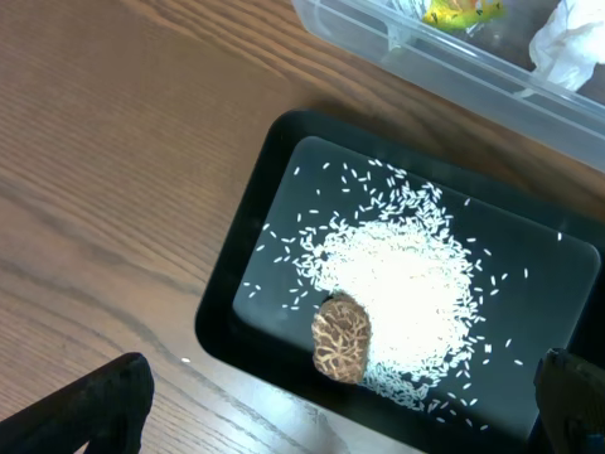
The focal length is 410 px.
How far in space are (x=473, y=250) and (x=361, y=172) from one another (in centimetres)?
10.4

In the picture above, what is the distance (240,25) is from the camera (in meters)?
0.34

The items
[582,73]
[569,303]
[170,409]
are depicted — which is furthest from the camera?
[170,409]

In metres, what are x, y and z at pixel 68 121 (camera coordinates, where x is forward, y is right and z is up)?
(0.369, -0.198, 0.090)

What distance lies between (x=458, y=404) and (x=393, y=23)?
26.6 centimetres

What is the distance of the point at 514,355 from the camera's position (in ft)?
0.95

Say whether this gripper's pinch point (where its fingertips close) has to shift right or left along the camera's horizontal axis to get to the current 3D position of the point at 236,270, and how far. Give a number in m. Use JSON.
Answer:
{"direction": "left", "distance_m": 0.059}

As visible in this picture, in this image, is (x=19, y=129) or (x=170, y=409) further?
(x=19, y=129)

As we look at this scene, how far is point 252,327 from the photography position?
330mm

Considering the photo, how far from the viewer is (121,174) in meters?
0.36

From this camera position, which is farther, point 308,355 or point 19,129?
point 19,129

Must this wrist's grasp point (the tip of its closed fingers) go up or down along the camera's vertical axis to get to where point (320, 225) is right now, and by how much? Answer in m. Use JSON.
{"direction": "up", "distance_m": 0.035}

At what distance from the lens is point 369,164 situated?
1.032ft

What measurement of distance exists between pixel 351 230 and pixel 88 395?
251mm

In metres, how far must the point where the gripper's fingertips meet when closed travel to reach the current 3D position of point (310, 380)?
0.23

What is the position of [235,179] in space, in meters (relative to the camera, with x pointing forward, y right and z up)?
(0.339, -0.054, 0.038)

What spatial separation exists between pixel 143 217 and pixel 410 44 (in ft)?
0.81

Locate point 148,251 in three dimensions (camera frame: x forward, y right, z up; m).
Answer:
(0.352, -0.126, -0.020)

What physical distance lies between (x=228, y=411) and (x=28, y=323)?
19.0cm

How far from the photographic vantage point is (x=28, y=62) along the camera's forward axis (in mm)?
378

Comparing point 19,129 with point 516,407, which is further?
point 19,129

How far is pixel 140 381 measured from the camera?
95mm

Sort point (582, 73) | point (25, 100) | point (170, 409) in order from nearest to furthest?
1. point (582, 73)
2. point (170, 409)
3. point (25, 100)

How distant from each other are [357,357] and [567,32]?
273mm

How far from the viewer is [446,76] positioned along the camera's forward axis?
26.4 centimetres

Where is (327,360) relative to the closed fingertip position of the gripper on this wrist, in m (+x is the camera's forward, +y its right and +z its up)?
(0.200, 0.009, -0.062)

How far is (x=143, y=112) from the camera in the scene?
35.6 cm
